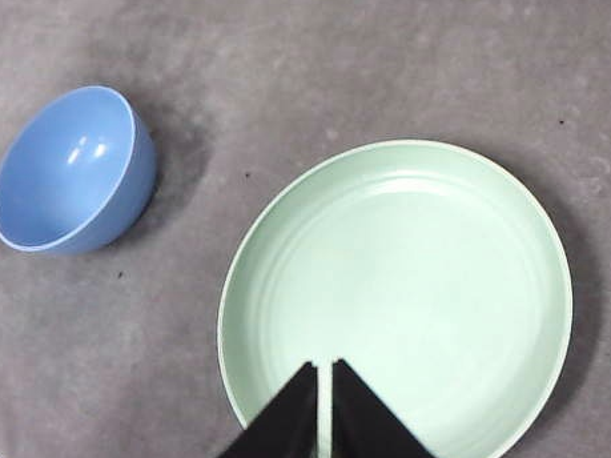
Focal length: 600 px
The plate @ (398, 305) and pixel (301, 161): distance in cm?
13.2cm

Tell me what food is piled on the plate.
None; the plate is empty.

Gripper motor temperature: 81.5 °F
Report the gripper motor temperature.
The gripper motor temperature is 81.5 °F.

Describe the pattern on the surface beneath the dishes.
The surface has a mottled, cloudy grey-brown pattern with a few small dark specks.

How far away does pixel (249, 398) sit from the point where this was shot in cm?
34.0cm

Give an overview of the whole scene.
A tipped blue bowl is at the left and a large pale green plate is at the right, both on a grey-brown surface. The dark tips of a gripper reach in from the bottom edge, overlapping the plate.

